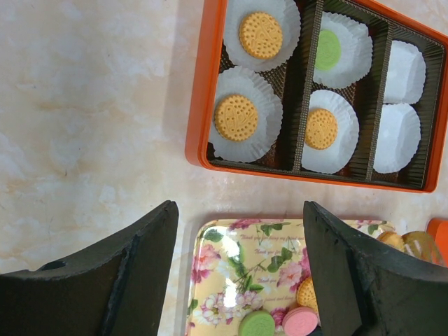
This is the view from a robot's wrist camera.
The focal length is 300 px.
After a quarter turn clockwise of the image, which of the green cookie seen at x=327, y=45 or the pink cookie seen at x=301, y=320 lies closer to the right edge? the green cookie
Would the green cookie seen at x=327, y=45 survive a crop that discards everything to the right of the gripper? no
If the camera had to face the green cookie seen at x=327, y=45 squarely, which way would it rotate, right or left? right
